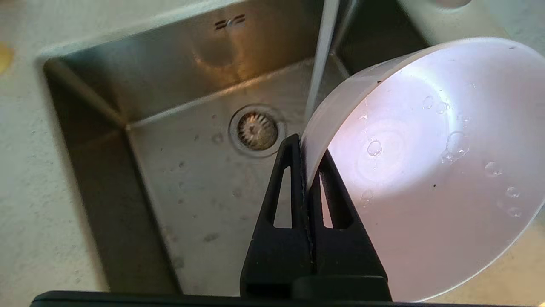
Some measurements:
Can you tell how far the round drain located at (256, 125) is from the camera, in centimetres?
55.9 centimetres.
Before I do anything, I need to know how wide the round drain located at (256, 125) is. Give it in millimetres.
112 millimetres.
